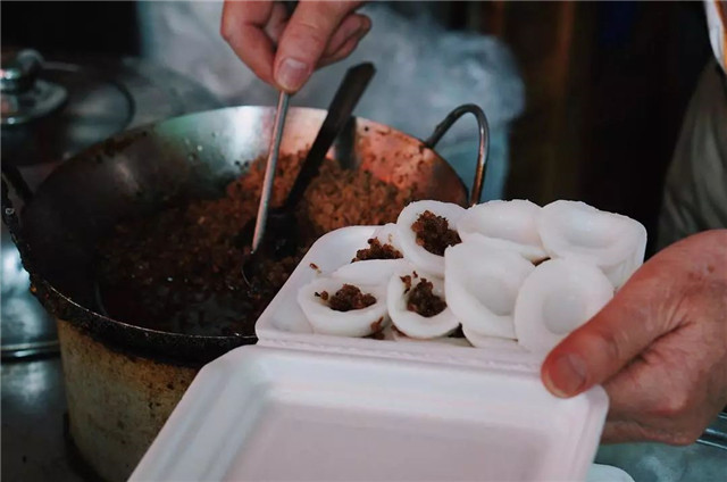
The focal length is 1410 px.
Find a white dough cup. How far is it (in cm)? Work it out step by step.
Pixel: (593, 238)
Opposite edges: (539, 217), (643, 257)
Size in pixels = √((643 - 539)² + (257 - 217)²) = 111 px
Real size ≈ 6.0 cm
Distance = focal length × real size / size in pixels = 1410 × 6.0 / 111 = 76.2 cm
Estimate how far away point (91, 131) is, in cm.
118.0
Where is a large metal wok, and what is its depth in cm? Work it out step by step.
Pixel: (194, 174)
Opposite edges: (24, 252), (477, 109)
Size in pixels = √((477 - 24)² + (252 - 109)²) = 475 px
Real size ≈ 36.0 cm
Distance = focal length × real size / size in pixels = 1410 × 36.0 / 475 = 106.9 cm
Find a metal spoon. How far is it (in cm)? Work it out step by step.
Pixel: (308, 172)
Opposite edges: (247, 281), (367, 63)
Size in pixels = √((367 - 247)² + (281 - 63)²) = 249 px
Real size ≈ 19.0 cm
Distance = focal length × real size / size in pixels = 1410 × 19.0 / 249 = 107.6 cm
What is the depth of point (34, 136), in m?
1.165
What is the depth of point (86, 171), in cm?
105.2
